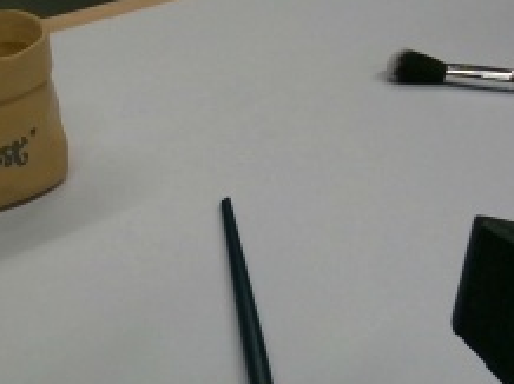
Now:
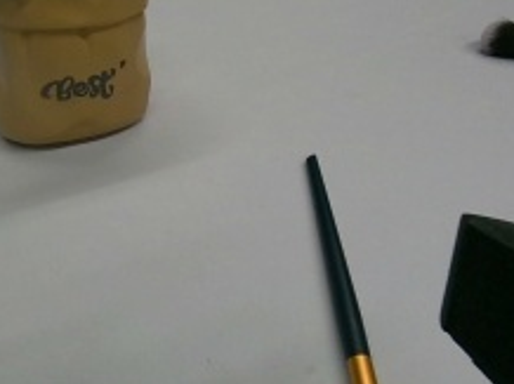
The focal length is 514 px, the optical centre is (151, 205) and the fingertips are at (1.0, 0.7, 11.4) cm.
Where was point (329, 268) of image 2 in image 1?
[239, 308]
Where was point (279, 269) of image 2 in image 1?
[191, 315]
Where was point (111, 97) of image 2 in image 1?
[27, 164]
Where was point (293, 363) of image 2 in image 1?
out of view
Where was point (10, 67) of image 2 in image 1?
out of view
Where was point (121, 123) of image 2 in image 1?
[42, 186]
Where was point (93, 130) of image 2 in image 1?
[14, 197]
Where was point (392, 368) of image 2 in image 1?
out of view
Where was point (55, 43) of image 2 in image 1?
out of view
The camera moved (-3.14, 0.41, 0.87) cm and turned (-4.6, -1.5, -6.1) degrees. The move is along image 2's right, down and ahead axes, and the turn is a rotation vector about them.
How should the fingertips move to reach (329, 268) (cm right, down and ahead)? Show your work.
Match in image 1: (239, 308)
Lens distortion: small
Without the rotation = (239, 308) rotated by (4.6, 1.5, 6.1) degrees = (242, 275)
Shift in x = 242 - 329 = -87 px
Pixels from centre = 242 - 151 = 91 px
Depth = (focal length · move right - pixels from centre · move ahead) / shift = (514 · (-3.14) - 91 · 0.87) / (-87) = (-1613.96 - 79.17) / (-87) = -1693.13 / (-87) = 19.5 cm
Right of the camera = (x - centre x) · depth / focal length = (329 - 151) · 19.5 / 514 = 6.8 cm
Down from the camera = (y - centre y) · depth / focal length = (268 - 205) · 19.5 / 514 = 2.4 cm
Offset = (right, down, depth) - fingertips = (6.8, 2.4, 19.5) - (1.0, 0.7, 11.4) = (5.8, 1.7, 8.1) cm
Between the fingers? no
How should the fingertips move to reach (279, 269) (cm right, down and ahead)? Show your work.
Match in image 1: (191, 315)
Lens distortion: small
Without the rotation = (191, 315) rotated by (4.6, 1.5, 6.1) degrees = (194, 277)
Shift in x = 194 - 279 = -85 px
Pixels from centre = 194 - 151 = 43 px
Depth = (focal length · move right - pixels from centre · move ahead) / shift = (514 · (-3.14) - 43 · 0.87) / (-85) = (-1613.96 - 37.41) / (-85) = -1651.37 / (-85) = 19.4 cm
Right of the camera = (x - centre x) · depth / focal length = (279 - 151) · 19.4 / 514 = 4.8 cm
Down from the camera = (y - centre y) · depth / focal length = (269 - 205) · 19.4 / 514 = 2.4 cm
Offset = (right, down, depth) - fingertips = (4.8, 2.4, 19.4) - (1.0, 0.7, 11.4) = (3.8, 1.7, 8.0) cm
Between the fingers? no
